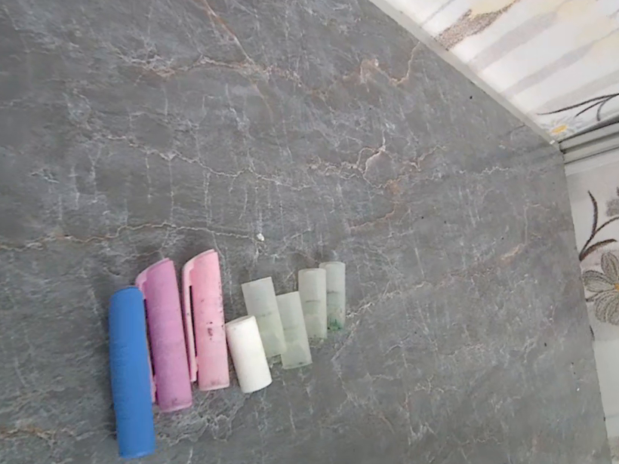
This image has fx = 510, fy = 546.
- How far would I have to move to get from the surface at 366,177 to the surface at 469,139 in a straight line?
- About 18.9 cm
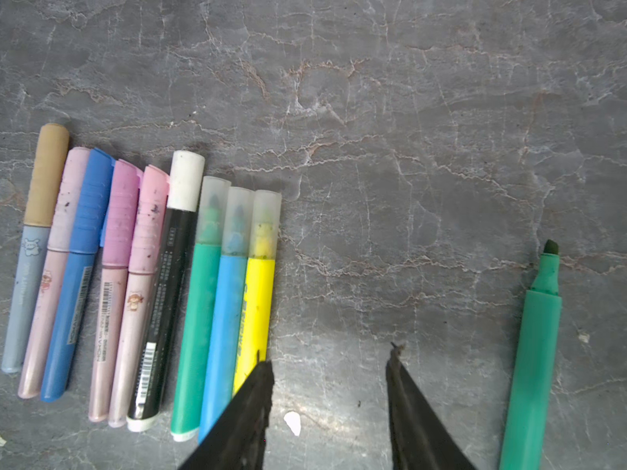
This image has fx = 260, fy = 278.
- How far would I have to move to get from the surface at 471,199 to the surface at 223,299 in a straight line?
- About 14.7 cm
